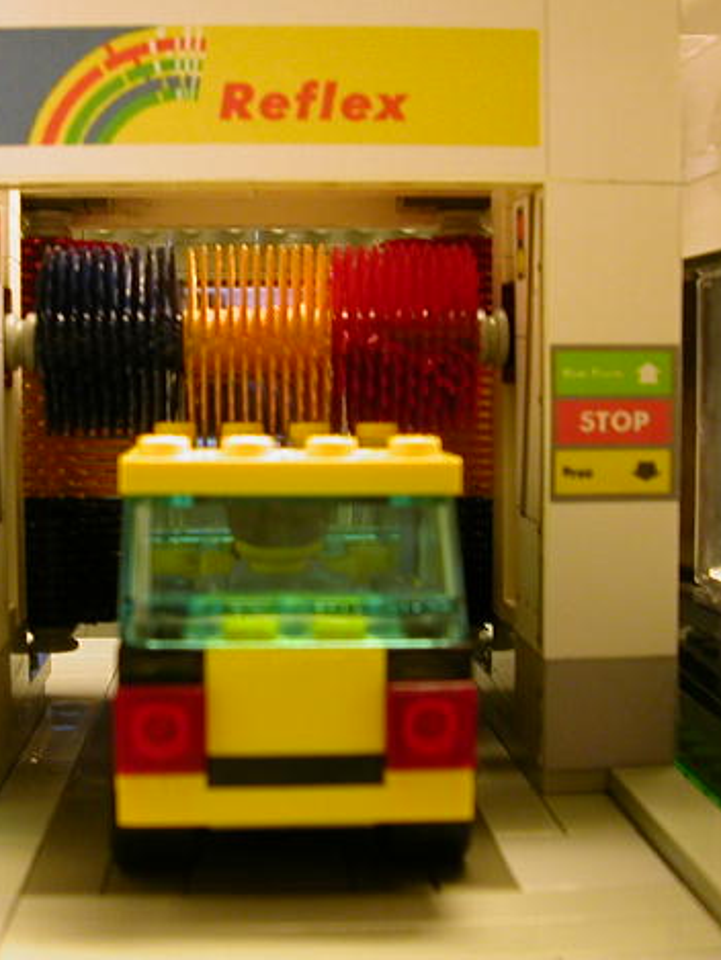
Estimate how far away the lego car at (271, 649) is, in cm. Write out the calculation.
Opposite edges: (293, 430), (293, 831)
True size ≈ 4.5 cm
Size in the image = 831 - 430 = 401 px
Focal length ≈ 1400 px
Distance = focal length · true size / size in the image = 1400 · 4.5 / 401 = 15.7 cm
